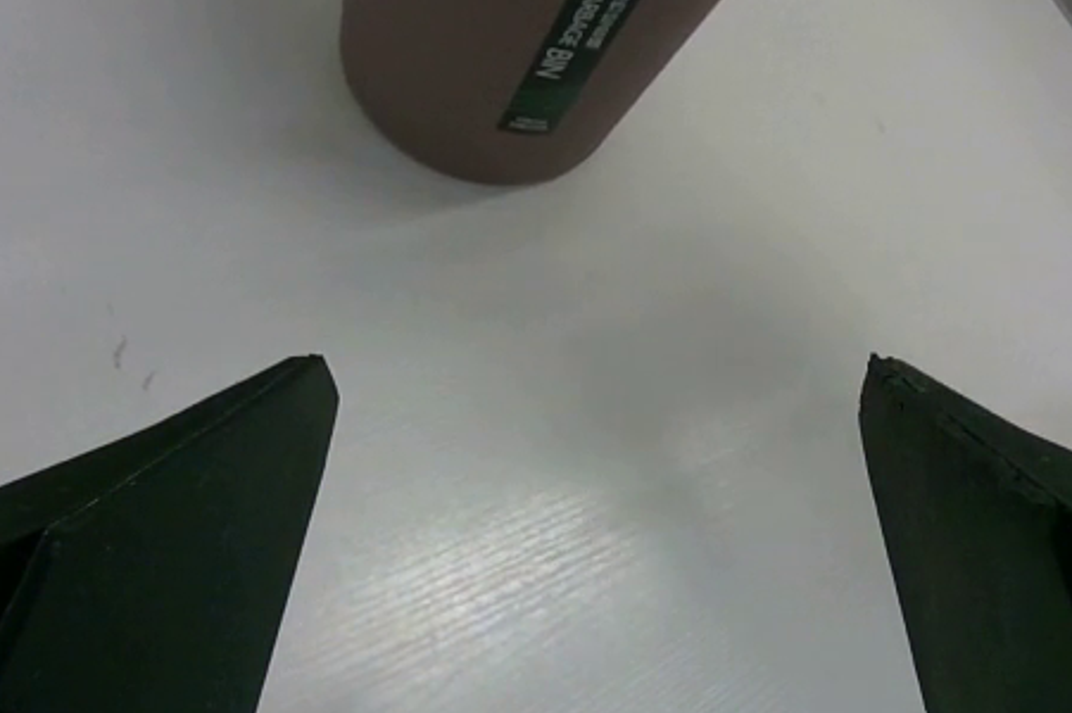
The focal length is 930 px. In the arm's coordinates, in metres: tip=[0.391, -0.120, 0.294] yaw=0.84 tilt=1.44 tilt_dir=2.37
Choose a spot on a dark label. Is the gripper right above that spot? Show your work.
Dark label: at (602, 1)
Where the gripper would land: (369, 656)
Error right in the image ≈ 0.037 m
Error up in the image ≈ 0.210 m
Image right, in the arm's axes = (cos(yaw), sin(yaw)) = (cos(0.84), sin(0.84)) = (0.667, 0.745)
Image up, in the arm's axes = (-sin(yaw), cos(yaw)) = (-0.745, 0.667)
Move = error right × image right + error up × image up = 0.037 × (0.667, 0.745) + 0.210 × (-0.745, 0.667) = (-0.132, 0.168) m
New position = tip + move = (0.391, -0.120) + (-0.132, 0.168) = (0.259, 0.048) m
Distance to move = √((-0.132)² + 0.168²) = 0.214 m
Lined up (within 0.02 m)? 0.214 ≥ 0.02, so no
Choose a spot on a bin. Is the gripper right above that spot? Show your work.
Bin: at (512, 17)
Where the gripper would land: (369, 656)
Error right in the image ≈ 0.007 m
Error up in the image ≈ 0.215 m
Image right, in the arm's axes = (cos(yaw), sin(yaw)) = (cos(0.84), sin(0.84)) = (0.667, 0.745)
Image up, in the arm's axes = (-sin(yaw), cos(yaw)) = (-0.745, 0.667)
Move = error right × image right + error up × image up = 0.007 × (0.667, 0.745) + 0.215 × (-0.745, 0.667) = (-0.156, 0.149) m
New position = tip + move = (0.391, -0.120) + (-0.156, 0.149) = (0.235, 0.029) m
Distance to move = √((-0.156)² + 0.149²) = 0.216 m
Lined up (within 0.02 m)? 0.216 ≥ 0.02, so no
